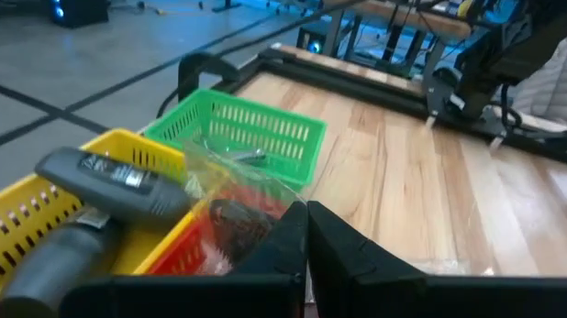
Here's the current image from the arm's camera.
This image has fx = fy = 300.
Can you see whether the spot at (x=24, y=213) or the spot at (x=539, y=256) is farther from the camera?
The spot at (x=539, y=256) sits farther back.
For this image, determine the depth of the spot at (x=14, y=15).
It's roughly 2.959 metres from the lens.
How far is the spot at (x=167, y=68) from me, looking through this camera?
2.567 metres or so.
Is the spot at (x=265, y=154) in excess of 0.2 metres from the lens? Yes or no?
yes
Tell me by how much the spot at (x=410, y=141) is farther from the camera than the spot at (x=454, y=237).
About 0.145 metres further away.
